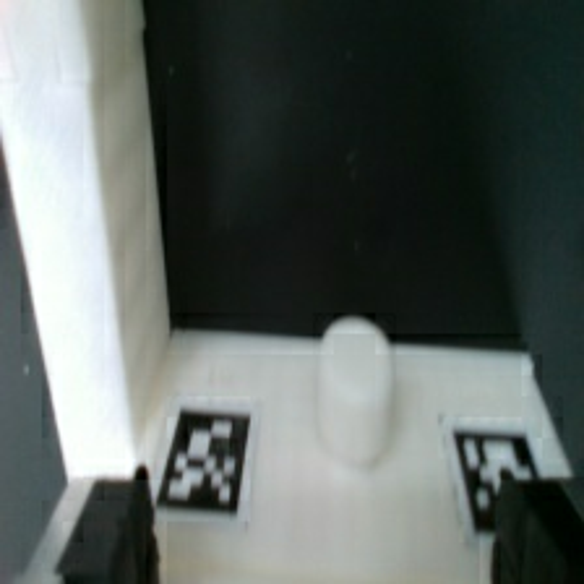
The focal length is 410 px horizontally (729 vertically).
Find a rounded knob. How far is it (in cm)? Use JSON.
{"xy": [353, 392], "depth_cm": 10.1}
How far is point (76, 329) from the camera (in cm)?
10.2
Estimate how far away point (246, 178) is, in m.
0.116
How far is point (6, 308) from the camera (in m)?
0.134
